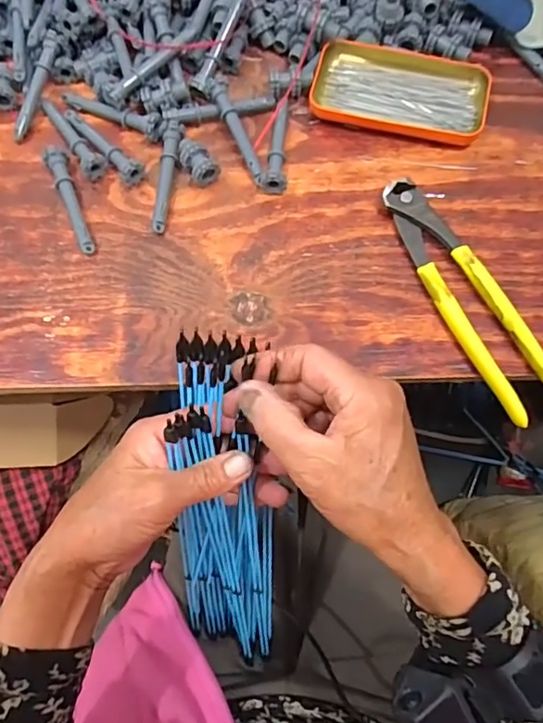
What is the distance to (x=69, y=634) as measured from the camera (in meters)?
0.318

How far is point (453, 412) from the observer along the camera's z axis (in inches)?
43.75

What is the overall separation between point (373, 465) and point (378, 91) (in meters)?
0.360

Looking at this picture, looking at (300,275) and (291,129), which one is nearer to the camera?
(300,275)

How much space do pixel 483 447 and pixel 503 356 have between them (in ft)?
2.651

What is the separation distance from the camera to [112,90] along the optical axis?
0.447m

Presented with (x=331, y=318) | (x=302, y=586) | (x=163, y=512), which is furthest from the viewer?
(x=302, y=586)

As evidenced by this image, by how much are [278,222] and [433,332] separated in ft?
0.496

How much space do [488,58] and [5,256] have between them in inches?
18.13

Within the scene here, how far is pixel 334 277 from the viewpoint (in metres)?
0.420

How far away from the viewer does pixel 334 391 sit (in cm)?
28.1

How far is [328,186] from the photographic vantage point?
0.450m

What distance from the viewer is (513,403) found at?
1.224 feet

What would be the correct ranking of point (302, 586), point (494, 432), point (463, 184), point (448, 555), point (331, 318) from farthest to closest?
point (494, 432) > point (302, 586) > point (463, 184) > point (331, 318) > point (448, 555)

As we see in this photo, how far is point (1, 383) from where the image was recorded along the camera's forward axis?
39.6 cm

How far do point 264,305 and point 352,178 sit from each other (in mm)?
138

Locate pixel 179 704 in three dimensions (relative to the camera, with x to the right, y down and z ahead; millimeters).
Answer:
(-68, 253, 398)

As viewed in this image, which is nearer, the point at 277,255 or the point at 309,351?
the point at 309,351

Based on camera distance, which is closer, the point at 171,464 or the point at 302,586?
the point at 171,464

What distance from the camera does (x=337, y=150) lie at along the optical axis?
18.14 inches

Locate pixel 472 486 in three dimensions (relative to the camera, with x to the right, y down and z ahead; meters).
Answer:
(0.420, 0.262, 1.129)

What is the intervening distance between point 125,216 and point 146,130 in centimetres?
7.9

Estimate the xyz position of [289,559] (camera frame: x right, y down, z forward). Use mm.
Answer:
(20, 217, 590)
